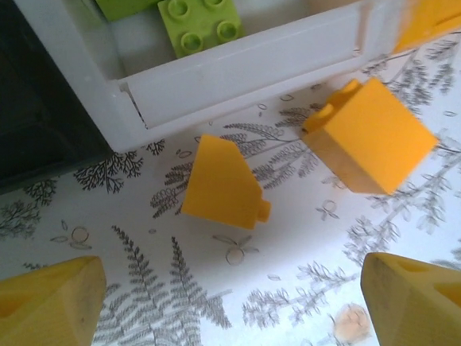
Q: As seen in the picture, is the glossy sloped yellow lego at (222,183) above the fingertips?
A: yes
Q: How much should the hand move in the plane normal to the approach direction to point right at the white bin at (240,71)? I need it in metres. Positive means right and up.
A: [0.003, 0.050]
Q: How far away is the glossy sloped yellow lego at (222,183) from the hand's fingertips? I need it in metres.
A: 0.035
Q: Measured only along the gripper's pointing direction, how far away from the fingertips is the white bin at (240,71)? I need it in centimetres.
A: 4.4
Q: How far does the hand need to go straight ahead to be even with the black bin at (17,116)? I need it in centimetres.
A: 2.4
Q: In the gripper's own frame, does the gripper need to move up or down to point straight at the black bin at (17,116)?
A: up
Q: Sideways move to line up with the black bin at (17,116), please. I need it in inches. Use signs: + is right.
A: -2.7
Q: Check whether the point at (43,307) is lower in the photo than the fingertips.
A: yes
